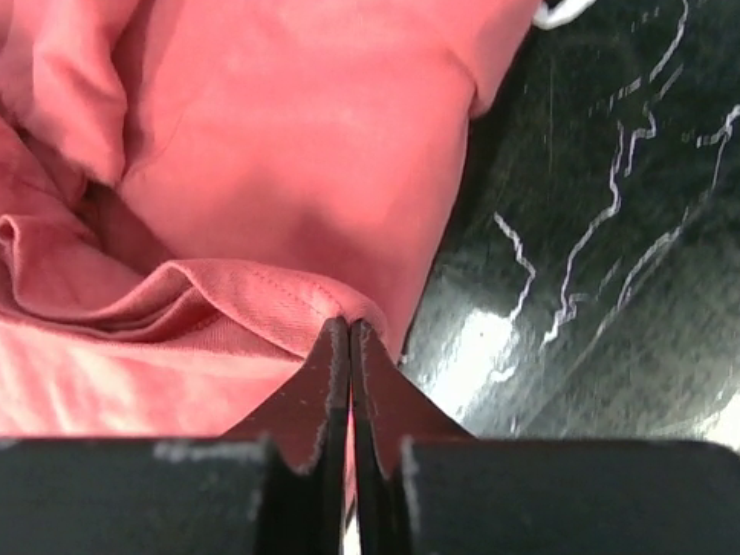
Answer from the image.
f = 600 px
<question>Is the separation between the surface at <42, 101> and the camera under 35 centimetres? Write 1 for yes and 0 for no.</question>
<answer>1</answer>
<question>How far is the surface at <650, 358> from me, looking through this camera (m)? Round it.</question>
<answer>Looks like 0.18 metres.</answer>
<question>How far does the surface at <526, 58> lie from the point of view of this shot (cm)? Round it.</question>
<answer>Its depth is about 16 centimetres.</answer>
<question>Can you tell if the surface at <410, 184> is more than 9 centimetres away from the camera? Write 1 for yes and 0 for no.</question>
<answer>1</answer>
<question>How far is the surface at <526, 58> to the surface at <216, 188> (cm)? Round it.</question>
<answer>It's about 10 centimetres.</answer>
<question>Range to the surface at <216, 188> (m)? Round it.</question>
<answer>Around 0.18 metres.</answer>
